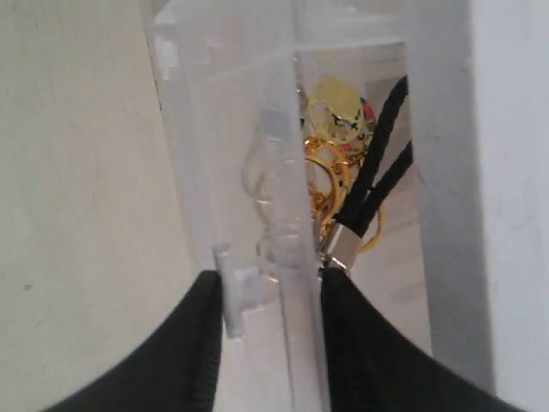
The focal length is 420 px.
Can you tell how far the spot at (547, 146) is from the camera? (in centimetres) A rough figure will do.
It's about 10 cm away.
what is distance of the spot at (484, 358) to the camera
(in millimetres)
Roughly 97 mm from the viewpoint.
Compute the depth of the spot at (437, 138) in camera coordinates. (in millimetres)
The camera is 94 mm from the spot at (437, 138).
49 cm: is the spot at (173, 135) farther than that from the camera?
No.
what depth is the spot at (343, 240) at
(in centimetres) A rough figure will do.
About 16 cm from the camera.
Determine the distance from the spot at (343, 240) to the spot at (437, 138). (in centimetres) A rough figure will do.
7 cm or so.
